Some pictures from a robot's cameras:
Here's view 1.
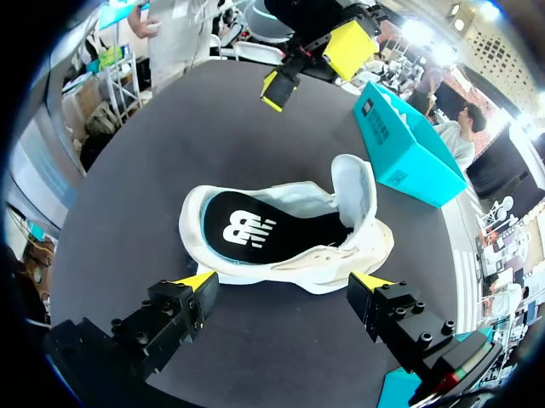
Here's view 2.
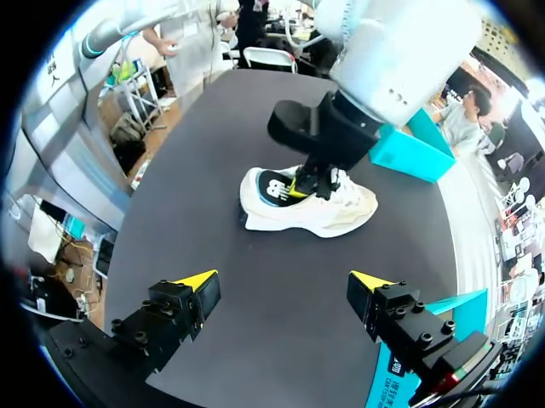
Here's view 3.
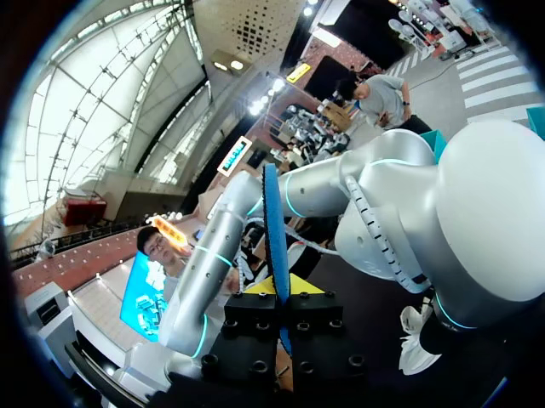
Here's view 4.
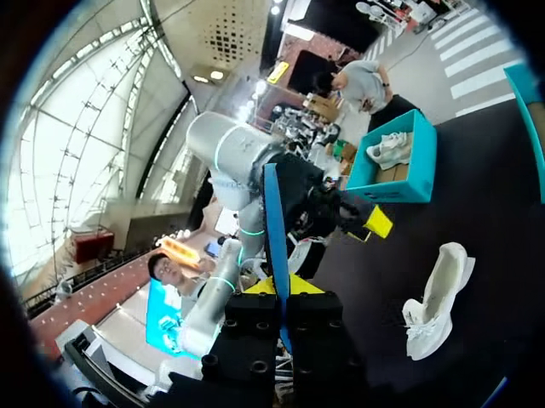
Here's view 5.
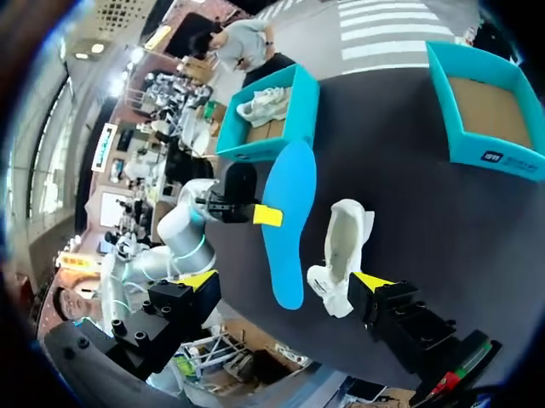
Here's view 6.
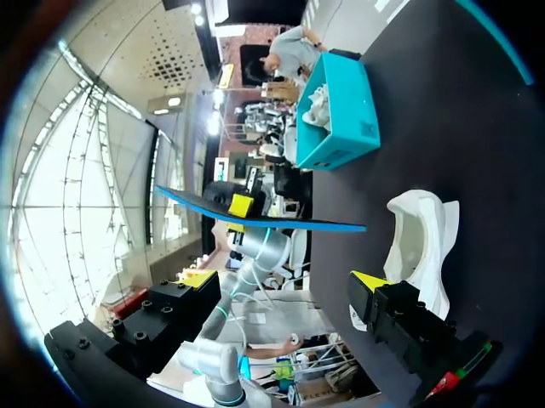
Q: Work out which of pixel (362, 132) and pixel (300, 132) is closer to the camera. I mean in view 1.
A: Pixel (300, 132)
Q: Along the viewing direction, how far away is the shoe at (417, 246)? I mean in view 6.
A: ~23.3 cm
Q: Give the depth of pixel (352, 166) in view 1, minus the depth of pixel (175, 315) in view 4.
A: -101.3 cm
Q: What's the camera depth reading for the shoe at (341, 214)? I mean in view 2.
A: ~32.1 cm
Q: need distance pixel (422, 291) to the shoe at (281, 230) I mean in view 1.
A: ~34.8 cm
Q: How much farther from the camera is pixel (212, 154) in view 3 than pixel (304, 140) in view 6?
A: 588.8 cm
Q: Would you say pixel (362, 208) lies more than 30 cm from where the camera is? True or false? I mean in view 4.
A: False
